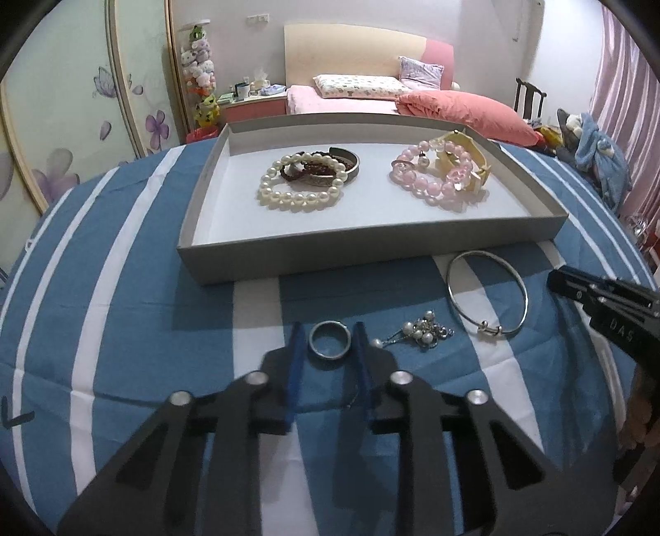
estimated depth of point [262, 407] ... 2.7 in
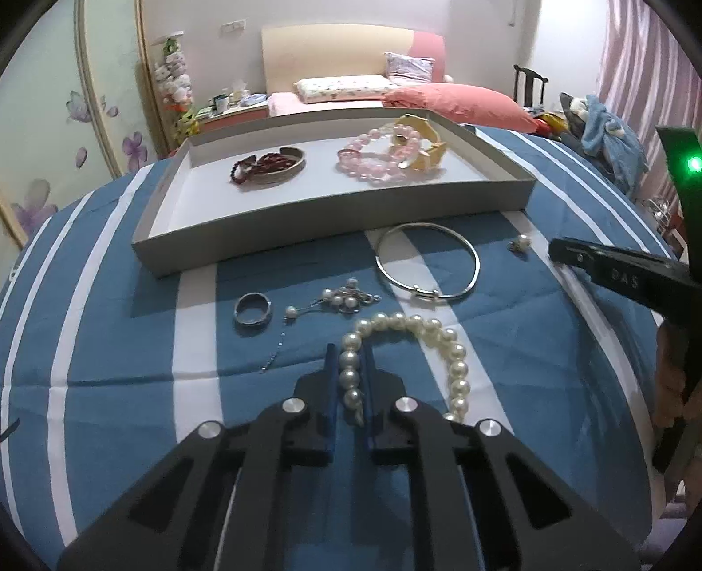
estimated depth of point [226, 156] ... 10.8 in
